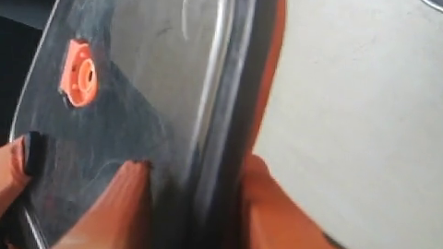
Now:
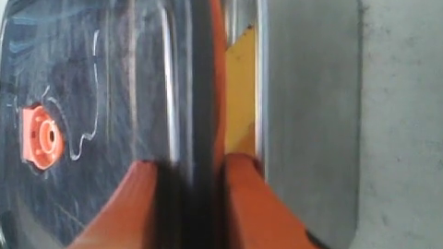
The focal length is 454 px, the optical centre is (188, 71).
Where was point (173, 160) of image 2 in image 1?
moved
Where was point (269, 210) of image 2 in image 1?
on the gripper
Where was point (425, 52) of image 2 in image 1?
out of view
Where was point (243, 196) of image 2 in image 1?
on the gripper
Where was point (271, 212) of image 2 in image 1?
on the gripper
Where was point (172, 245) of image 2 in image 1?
on the gripper
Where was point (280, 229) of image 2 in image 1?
on the gripper
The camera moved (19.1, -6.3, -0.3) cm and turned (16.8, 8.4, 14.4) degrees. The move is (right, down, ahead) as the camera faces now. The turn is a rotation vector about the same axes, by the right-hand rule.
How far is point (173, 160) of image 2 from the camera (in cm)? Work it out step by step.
Match in image 1: it moved, so can't triangulate
Estimated depth ≈ 9.9 cm
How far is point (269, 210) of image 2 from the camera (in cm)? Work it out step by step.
Match in image 1: it moves with the camera, so can't triangulate
Estimated depth ≈ 8.9 cm
